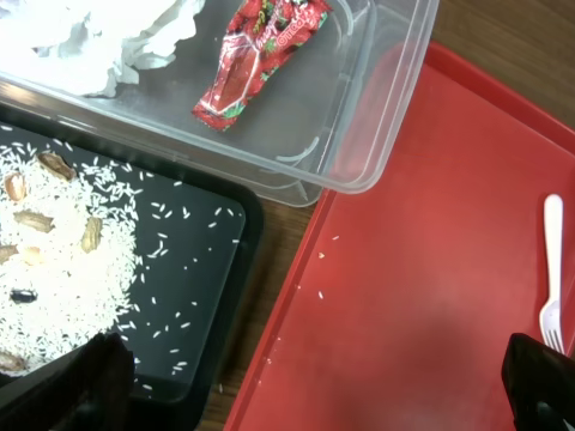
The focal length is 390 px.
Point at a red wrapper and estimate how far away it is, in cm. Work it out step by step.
Pixel: (273, 24)
Endpoints: (228, 29), (274, 71)
Apparent size = sqrt((274 - 228)^2 + (71 - 29)^2) = 62 px
True size: about 4.3 cm
Depth = focal length * true size / apparent size = 390 * 4.3 / 62 = 27.0 cm
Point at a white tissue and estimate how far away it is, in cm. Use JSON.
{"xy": [71, 43], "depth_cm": 25.1}
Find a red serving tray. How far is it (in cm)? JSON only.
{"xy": [415, 286], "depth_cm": 34.7}
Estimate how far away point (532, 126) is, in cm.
37.2
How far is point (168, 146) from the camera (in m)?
0.283
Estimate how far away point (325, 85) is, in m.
0.317
